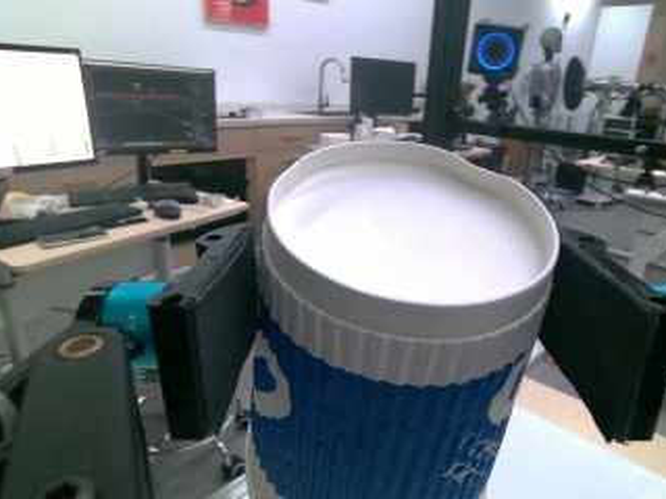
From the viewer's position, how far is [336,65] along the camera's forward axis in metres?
3.688

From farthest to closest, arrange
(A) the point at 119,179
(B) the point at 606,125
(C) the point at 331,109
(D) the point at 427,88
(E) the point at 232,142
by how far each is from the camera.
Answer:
(B) the point at 606,125, (C) the point at 331,109, (E) the point at 232,142, (A) the point at 119,179, (D) the point at 427,88

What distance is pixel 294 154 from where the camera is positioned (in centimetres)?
305.9

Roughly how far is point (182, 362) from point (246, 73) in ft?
11.176

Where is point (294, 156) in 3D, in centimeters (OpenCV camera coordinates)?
(-25.4, -62.5, 306.2)

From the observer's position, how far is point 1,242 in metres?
1.233

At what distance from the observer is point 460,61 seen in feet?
4.289

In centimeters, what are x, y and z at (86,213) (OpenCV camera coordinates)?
(-77.9, -11.6, 146.4)

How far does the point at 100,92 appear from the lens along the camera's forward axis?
1.595m

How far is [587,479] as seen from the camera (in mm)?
562

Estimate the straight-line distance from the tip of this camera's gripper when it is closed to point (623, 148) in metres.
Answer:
1.179

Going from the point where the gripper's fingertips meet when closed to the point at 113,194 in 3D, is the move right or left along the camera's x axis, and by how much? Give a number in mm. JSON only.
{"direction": "left", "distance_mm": 812}

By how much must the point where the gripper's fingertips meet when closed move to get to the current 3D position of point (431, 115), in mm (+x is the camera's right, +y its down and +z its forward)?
(291, -421, 1263)

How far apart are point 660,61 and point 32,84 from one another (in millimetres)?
6008

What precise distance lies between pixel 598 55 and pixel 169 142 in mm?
5269

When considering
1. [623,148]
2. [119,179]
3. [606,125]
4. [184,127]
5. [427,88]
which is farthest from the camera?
[606,125]

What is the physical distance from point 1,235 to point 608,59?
592.9cm

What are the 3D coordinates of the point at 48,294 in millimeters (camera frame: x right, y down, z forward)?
(-999, 158, 1633)

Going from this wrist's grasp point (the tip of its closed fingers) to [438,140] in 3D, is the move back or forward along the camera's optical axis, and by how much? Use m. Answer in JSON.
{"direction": "forward", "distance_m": 1.284}

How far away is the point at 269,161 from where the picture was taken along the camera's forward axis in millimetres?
2939

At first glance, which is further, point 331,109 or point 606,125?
point 606,125

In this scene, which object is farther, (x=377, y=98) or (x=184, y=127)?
(x=377, y=98)

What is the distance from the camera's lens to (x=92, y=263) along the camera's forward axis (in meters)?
1.743

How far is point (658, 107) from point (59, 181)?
5457mm

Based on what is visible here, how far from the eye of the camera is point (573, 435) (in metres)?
0.634

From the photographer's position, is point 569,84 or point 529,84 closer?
point 529,84

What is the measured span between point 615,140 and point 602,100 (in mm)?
4390
